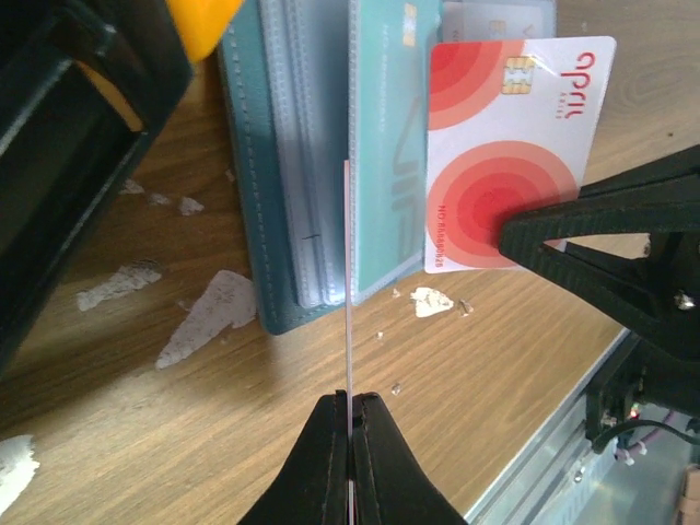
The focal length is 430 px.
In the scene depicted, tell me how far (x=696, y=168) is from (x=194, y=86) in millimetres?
162

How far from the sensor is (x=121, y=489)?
111 millimetres

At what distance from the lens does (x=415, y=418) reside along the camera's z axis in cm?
19.1

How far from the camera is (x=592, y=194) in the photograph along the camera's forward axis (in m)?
0.152

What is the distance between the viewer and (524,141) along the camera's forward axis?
0.145m

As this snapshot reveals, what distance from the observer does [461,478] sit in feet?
0.742

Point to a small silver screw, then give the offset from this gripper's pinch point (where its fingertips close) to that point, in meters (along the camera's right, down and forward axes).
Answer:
(686,299), offset (0.114, -0.023, 0.048)

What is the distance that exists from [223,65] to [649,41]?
1.111 feet

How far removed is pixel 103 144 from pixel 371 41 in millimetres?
75

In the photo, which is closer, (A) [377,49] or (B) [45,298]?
(B) [45,298]

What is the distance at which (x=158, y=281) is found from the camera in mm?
109

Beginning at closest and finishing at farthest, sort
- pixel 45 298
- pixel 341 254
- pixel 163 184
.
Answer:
pixel 45 298, pixel 163 184, pixel 341 254

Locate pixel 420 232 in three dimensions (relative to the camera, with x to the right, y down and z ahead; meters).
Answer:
(0.028, -0.013, 0.165)

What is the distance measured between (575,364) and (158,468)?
11.48 inches

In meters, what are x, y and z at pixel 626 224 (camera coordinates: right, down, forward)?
(0.091, -0.014, 0.139)

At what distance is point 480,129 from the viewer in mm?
147

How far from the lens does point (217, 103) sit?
4.41 inches
